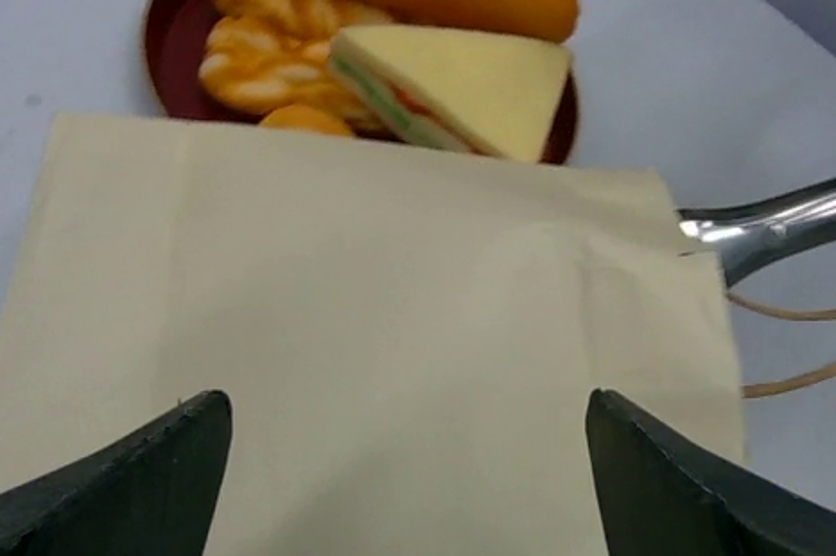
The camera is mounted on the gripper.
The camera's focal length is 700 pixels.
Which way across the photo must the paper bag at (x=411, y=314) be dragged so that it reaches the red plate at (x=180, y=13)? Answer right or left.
Left.
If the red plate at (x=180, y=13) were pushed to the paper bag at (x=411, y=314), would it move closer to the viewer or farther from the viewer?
Closer.
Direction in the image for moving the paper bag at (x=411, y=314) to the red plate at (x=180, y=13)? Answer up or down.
Up.
